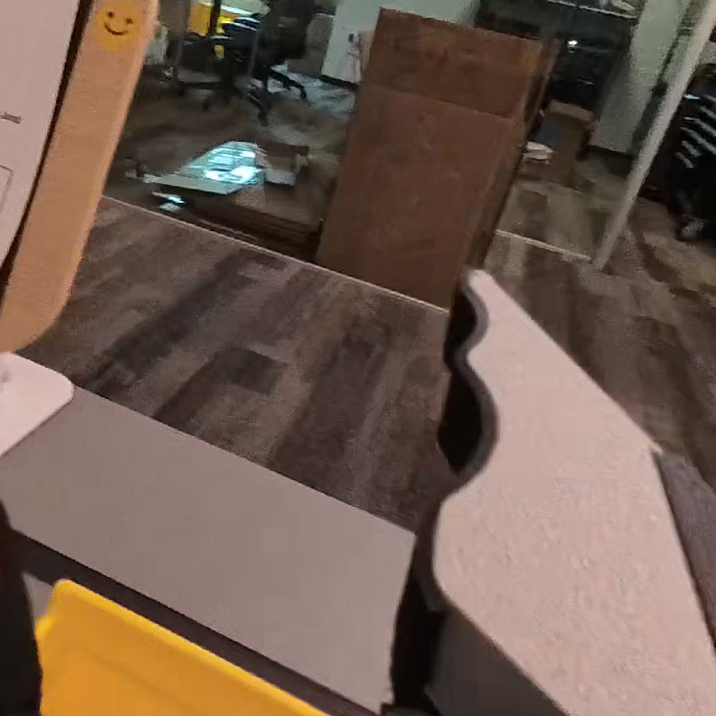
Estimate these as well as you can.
Checking the point at (350,236) against the point at (152,127), the farther from the camera turns out to be the point at (152,127).
The depth of the point at (343,658) is 1.4 ft.
From the look of it, the point at (329,377) is 7.2 ft from the camera.
For the point at (193,136) versus the point at (224,179), the deeper object is the point at (193,136).
